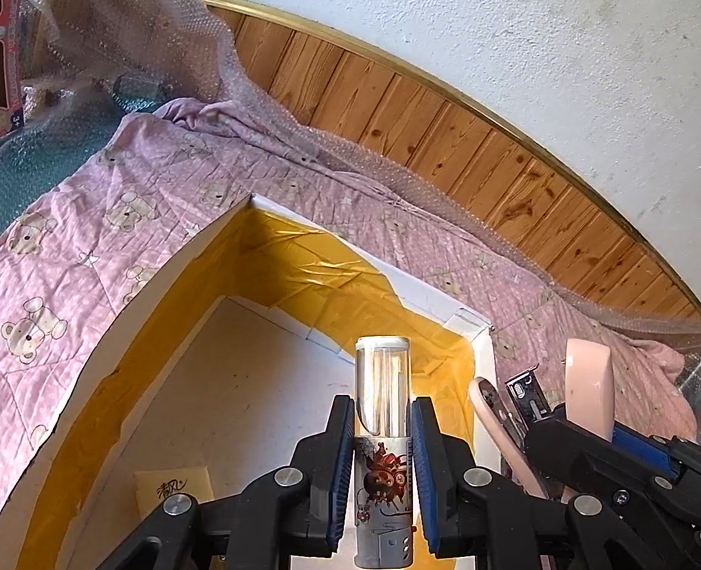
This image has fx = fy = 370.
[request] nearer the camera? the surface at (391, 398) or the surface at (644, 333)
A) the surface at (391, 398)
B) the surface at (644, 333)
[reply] A)
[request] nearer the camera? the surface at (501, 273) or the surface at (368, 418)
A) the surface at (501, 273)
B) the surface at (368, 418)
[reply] B)
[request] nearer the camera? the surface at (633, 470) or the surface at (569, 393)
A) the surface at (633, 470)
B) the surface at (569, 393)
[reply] A)
